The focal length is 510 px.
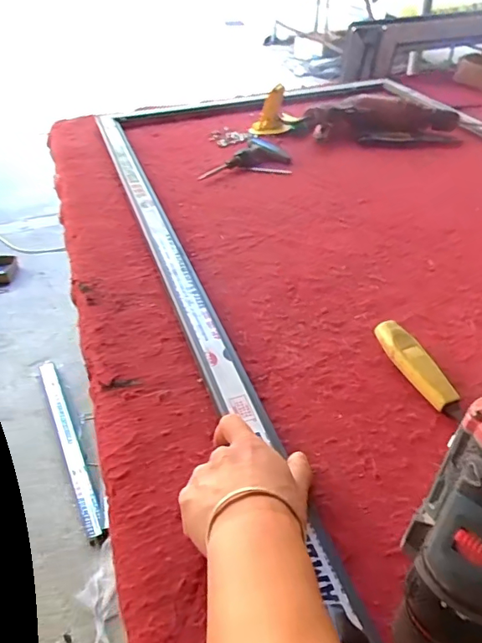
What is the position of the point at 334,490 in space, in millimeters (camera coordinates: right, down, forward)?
(76, 137, 411)

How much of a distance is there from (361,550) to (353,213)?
52.5 cm

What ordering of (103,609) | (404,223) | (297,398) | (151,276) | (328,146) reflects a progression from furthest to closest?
1. (103,609)
2. (328,146)
3. (404,223)
4. (151,276)
5. (297,398)

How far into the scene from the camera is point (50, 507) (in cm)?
132.3

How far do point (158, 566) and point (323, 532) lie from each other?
124 mm

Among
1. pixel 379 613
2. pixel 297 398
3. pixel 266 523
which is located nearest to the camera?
pixel 266 523

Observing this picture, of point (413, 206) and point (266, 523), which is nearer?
point (266, 523)

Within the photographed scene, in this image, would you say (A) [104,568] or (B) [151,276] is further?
(A) [104,568]

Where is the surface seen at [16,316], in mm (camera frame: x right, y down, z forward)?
(-880, -21, 1987)

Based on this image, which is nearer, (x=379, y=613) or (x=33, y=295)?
(x=379, y=613)

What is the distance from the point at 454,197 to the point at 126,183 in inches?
20.69

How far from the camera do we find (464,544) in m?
0.20

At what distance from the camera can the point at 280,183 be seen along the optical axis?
2.800ft

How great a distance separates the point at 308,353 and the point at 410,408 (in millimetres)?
117

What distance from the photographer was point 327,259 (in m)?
0.67

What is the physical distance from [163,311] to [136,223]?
21.7cm

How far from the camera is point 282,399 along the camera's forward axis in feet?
1.60

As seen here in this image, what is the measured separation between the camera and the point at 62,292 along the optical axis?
2.08 meters

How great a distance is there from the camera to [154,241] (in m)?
0.69

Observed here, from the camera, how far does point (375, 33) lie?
1.27 meters

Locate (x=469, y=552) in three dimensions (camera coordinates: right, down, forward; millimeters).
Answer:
(89, 89, 196)

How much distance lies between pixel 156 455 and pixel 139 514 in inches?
2.15

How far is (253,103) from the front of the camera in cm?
115.3
